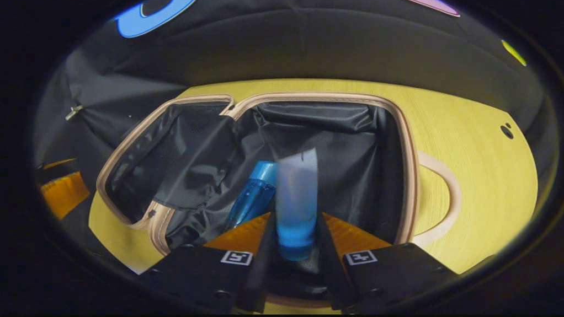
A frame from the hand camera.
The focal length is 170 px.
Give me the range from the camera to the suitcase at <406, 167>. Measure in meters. 0.123
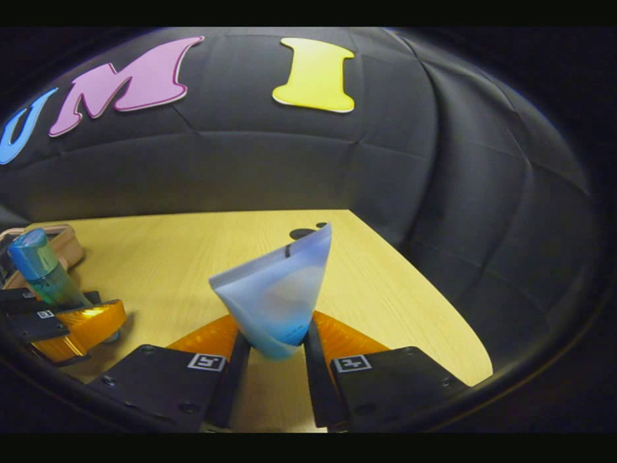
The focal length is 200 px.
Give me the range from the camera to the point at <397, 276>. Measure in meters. 0.283
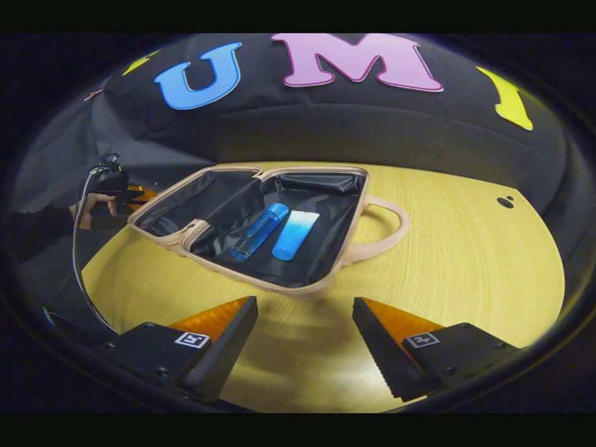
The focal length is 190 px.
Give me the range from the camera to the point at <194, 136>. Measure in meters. 0.586
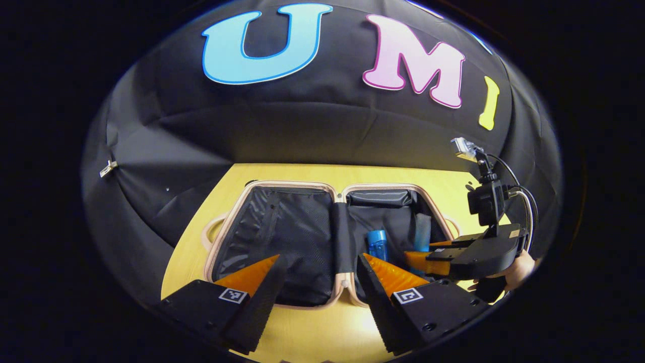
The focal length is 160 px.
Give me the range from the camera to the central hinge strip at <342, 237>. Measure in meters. 0.279
